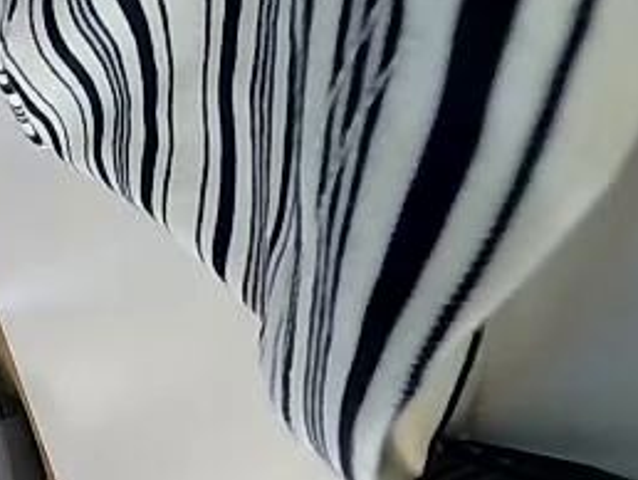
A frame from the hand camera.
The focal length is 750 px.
- Checking: how far is the spot at pixel <404, 35> from my camera right now?
- Approx. 0.076 m.
- How far back from the lens is the spot at pixel <337, 226>?
- Approx. 0.088 m.
- What's the depth of the spot at pixel <577, 72> in this frame?
- Approx. 0.071 m.
- Distance of the spot at pixel <166, 72> from the lens?
- Approx. 0.122 m.
